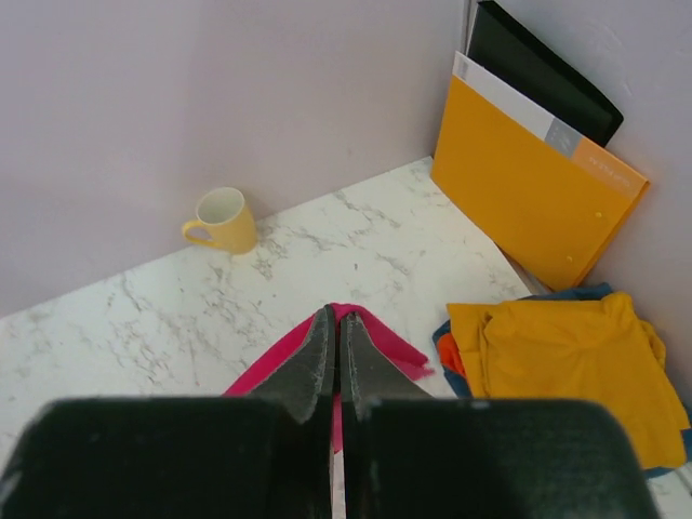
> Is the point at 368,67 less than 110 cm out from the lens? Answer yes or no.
yes
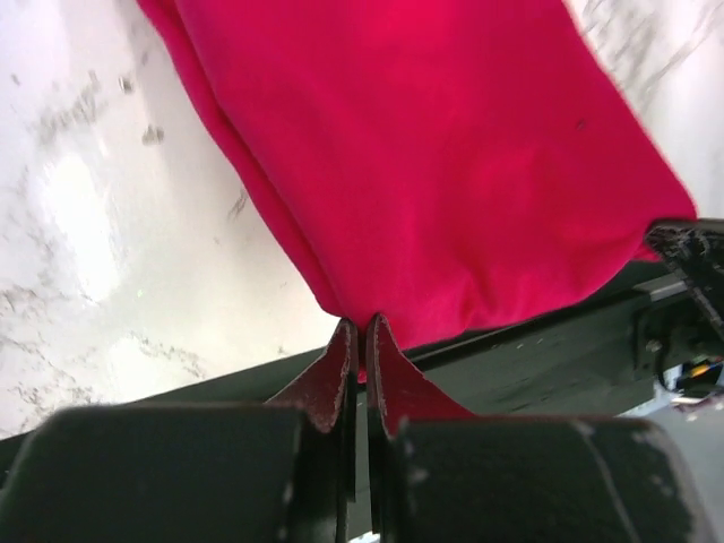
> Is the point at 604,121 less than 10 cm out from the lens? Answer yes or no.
no
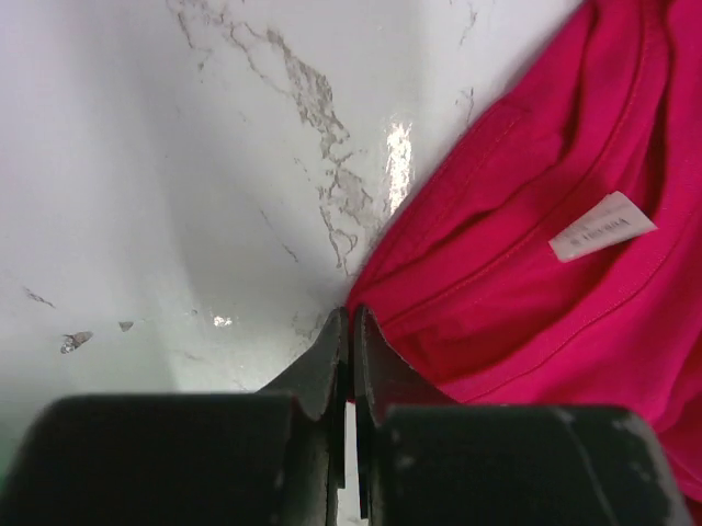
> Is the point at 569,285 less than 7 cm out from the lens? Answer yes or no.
no
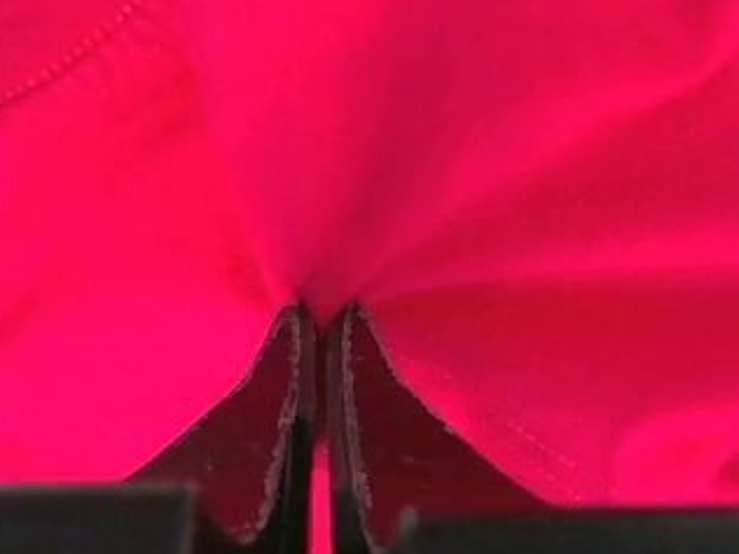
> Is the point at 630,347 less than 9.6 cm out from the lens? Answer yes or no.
no
